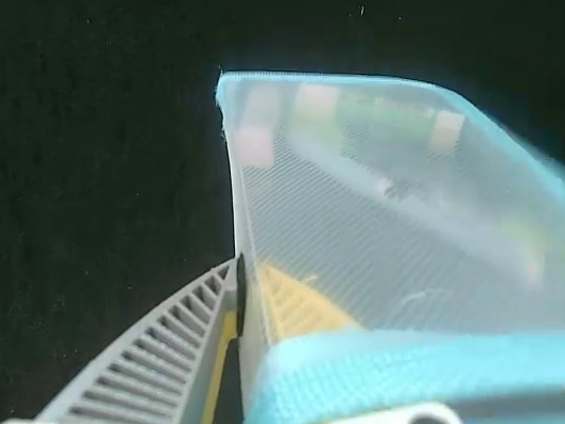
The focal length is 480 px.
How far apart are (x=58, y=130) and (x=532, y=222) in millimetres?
292

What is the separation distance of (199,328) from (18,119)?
283 millimetres

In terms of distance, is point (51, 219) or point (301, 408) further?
point (51, 219)

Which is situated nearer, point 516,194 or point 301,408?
point 301,408

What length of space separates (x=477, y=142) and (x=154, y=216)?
0.663 ft

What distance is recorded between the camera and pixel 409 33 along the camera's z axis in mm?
321

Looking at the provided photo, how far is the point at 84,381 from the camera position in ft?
0.28

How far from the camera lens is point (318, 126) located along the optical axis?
274mm

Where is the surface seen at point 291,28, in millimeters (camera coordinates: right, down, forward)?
(6, -124, 327)

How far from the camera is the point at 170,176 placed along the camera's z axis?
31.6 centimetres

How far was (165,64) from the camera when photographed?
33.0 centimetres

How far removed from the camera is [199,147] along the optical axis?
31.9cm

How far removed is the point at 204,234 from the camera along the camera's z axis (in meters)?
0.31

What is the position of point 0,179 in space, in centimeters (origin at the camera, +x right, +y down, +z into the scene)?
(-18.1, -2.1, 31.8)

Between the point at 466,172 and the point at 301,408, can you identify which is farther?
the point at 466,172

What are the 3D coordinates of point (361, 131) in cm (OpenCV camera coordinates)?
(4.5, -4.6, 27.6)

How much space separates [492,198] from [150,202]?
0.20m

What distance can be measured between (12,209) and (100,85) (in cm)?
9.8

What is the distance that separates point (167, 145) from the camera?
32.0cm

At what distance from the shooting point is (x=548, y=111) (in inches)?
12.09
